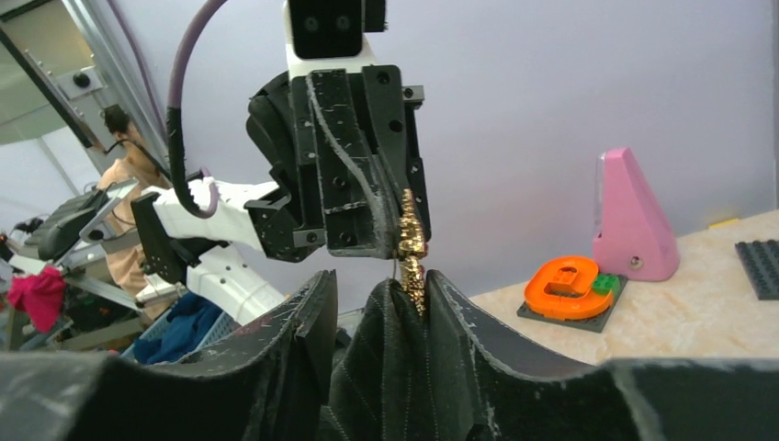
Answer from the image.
- Is the target, the small gold-coloured metal brooch, left or right of where the fingers are? Return JSON.
- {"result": "right"}
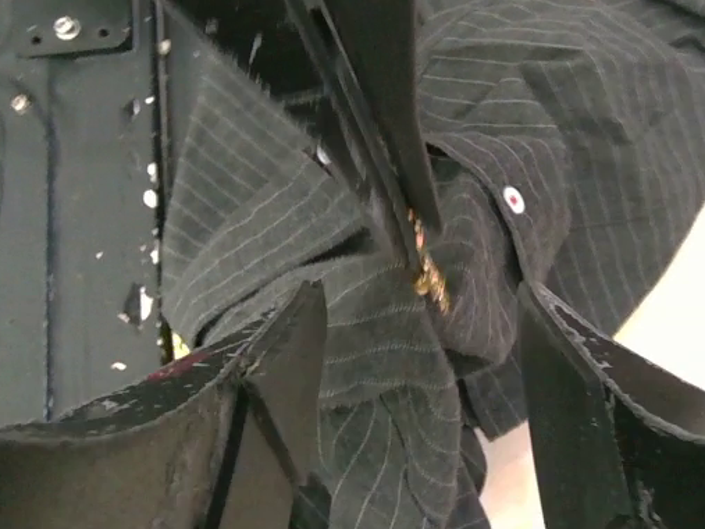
- Is the target, the cloth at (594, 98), left or right of where the fingers are? Return JSON.
- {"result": "right"}
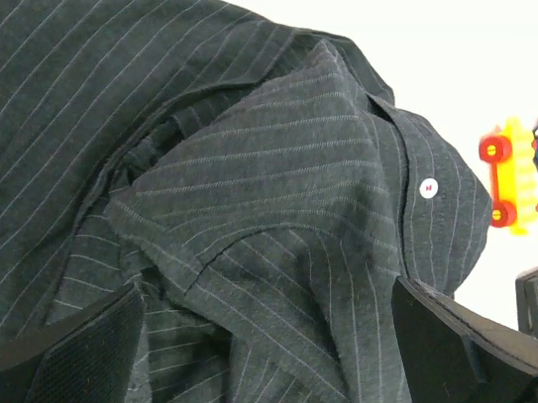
- Is the target, the dark charcoal pinstriped button-up shirt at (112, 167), left or right of where the fingers are? Return JSON.
- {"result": "left"}
